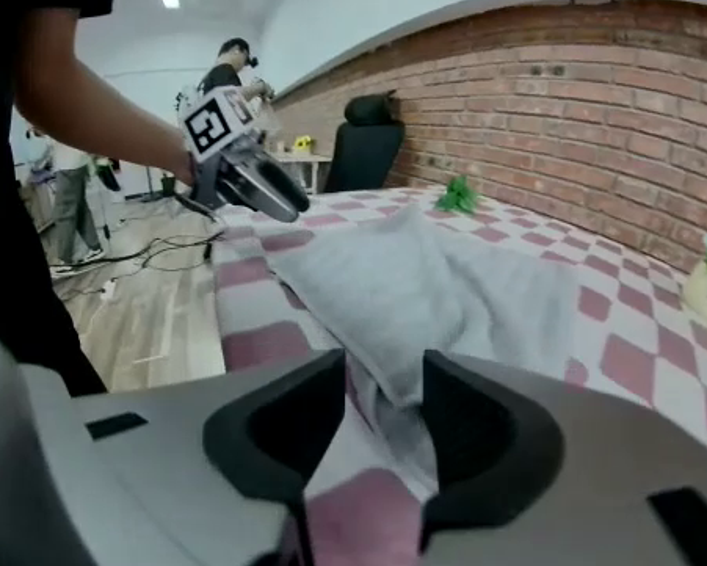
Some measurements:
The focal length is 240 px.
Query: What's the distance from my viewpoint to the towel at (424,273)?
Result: 28.2 centimeters.
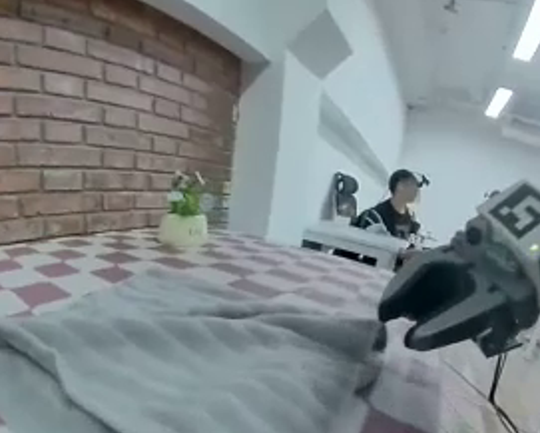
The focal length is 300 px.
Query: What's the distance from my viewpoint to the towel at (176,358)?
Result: 22.6 centimeters.
